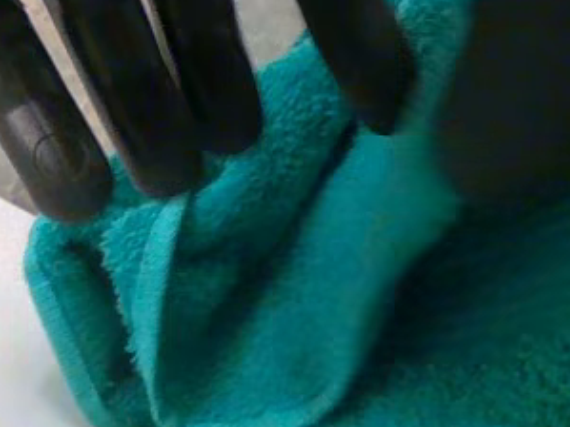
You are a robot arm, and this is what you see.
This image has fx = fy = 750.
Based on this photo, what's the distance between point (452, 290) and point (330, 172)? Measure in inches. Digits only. 3.2
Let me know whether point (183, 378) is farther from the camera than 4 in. Yep.
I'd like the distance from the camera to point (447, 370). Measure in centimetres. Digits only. 14.0
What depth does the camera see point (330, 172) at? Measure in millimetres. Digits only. 219
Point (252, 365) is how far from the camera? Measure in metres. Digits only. 0.201
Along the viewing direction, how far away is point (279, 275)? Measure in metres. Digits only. 0.210
